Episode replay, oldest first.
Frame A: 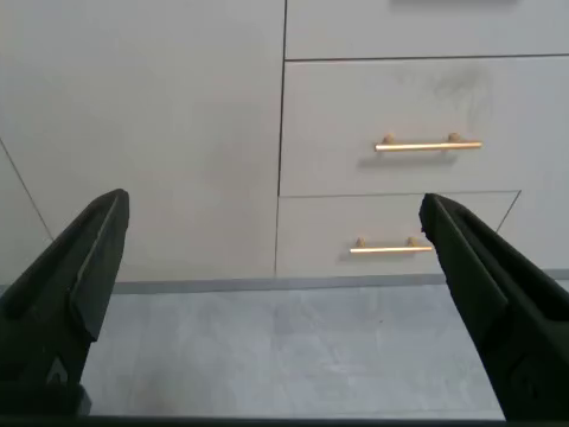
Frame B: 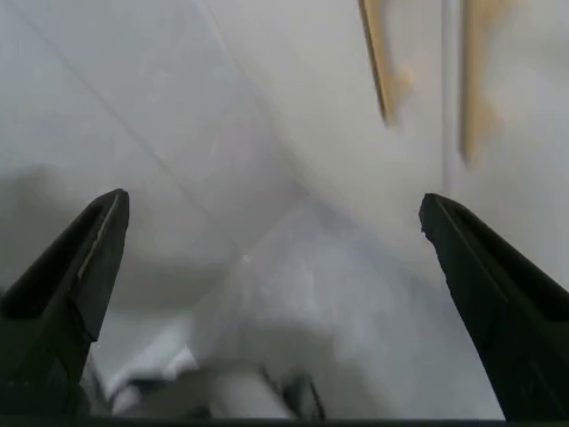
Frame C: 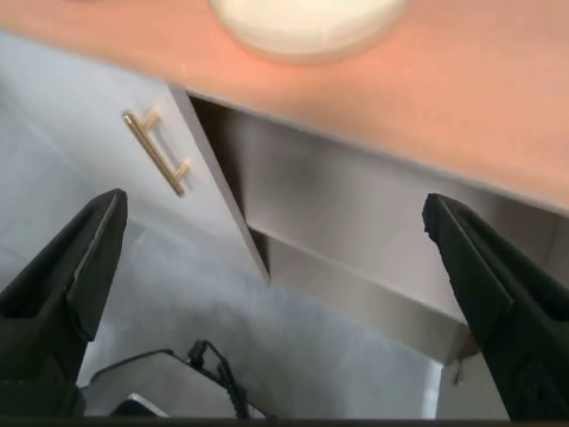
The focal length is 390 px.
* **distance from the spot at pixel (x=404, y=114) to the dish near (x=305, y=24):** 3 inches
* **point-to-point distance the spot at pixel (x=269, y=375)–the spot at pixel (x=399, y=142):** 31 inches
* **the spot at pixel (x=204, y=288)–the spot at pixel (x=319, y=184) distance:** 20 inches
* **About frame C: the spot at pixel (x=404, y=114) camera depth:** 9 inches
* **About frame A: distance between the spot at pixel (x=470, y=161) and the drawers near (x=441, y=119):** 5 inches
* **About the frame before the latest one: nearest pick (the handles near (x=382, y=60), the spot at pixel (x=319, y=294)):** the handles near (x=382, y=60)
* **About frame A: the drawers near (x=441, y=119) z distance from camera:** 25 inches
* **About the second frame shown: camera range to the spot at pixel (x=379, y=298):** 34 inches
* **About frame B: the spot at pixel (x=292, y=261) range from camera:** 38 inches
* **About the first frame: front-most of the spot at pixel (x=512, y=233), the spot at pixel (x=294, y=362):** the spot at pixel (x=294, y=362)
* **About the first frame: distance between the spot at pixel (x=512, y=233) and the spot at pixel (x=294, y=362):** 22 inches
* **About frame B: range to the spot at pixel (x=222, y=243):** 37 inches
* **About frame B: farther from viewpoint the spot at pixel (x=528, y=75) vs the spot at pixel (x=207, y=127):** the spot at pixel (x=207, y=127)
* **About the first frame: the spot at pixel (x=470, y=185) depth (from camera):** 30 inches
